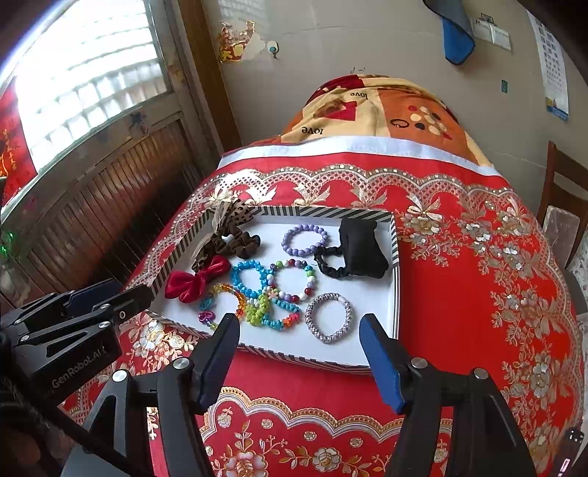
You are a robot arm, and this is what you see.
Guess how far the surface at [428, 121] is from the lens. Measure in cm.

42 centimeters.

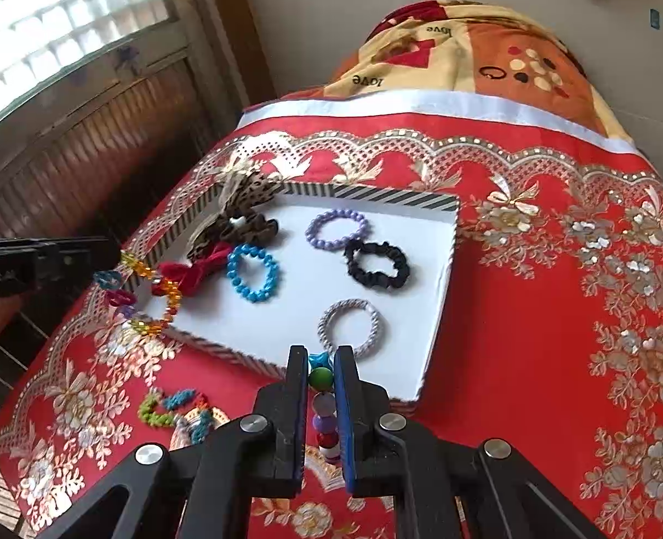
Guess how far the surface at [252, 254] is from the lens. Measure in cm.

36 centimeters.

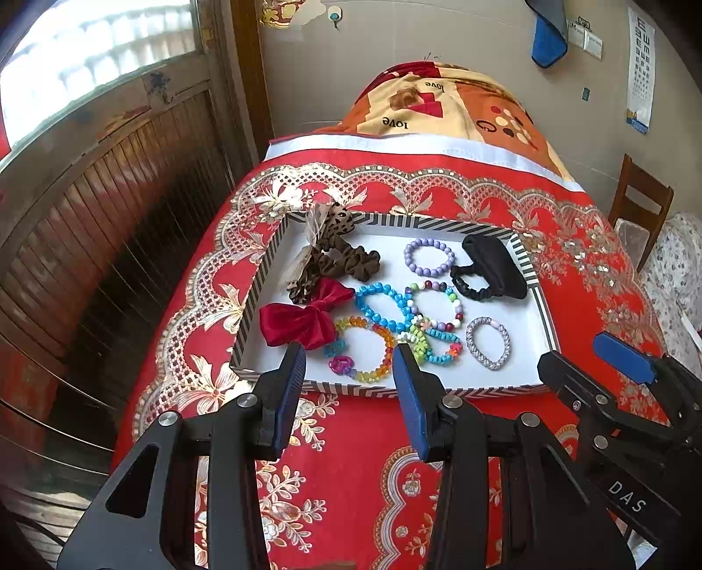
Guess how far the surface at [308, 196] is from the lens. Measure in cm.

43 centimeters.

